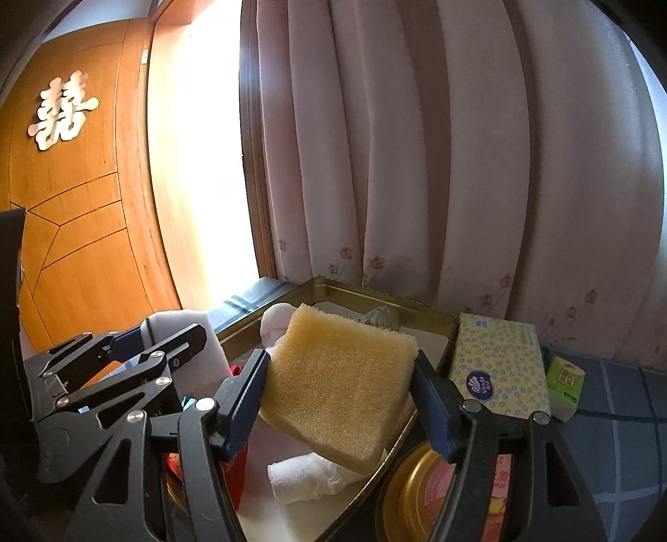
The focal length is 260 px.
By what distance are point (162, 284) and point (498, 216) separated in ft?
4.005

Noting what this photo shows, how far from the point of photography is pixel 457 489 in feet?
0.136

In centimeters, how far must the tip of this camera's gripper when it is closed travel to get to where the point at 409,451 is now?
8.5

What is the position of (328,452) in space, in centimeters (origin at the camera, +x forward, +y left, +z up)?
(8.1, 0.3, -6.2)

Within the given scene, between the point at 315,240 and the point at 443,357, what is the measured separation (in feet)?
0.776

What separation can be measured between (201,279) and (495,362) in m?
1.284

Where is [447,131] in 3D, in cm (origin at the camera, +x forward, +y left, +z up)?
(21.4, -11.6, 16.2)

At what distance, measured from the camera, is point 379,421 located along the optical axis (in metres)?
0.084

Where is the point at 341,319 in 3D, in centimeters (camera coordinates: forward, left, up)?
(11.9, -0.2, -1.5)

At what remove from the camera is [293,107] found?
0.857 feet

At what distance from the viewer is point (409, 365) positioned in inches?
3.85

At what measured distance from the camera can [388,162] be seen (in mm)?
242

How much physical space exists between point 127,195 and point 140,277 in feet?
1.163

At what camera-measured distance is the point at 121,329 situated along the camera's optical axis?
30.88 inches

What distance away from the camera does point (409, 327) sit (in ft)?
0.965

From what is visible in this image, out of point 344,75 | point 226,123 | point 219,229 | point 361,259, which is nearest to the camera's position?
point 344,75

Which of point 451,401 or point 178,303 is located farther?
point 178,303

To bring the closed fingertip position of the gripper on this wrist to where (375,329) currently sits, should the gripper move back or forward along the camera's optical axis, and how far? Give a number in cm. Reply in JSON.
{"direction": "back", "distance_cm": 1.9}

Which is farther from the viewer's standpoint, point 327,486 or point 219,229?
point 219,229

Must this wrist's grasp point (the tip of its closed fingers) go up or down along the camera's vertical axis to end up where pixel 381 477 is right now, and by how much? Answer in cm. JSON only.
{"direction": "down", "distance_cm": 7.3}

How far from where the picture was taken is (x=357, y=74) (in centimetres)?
22.1

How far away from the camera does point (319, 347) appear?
0.111 m

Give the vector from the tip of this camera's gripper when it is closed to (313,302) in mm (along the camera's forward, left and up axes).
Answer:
(223, 32, 15)

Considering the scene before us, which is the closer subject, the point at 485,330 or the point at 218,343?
the point at 218,343

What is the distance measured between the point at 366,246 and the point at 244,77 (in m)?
0.412

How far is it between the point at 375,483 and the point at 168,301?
120.9cm

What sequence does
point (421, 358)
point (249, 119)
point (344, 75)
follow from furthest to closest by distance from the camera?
point (249, 119)
point (344, 75)
point (421, 358)
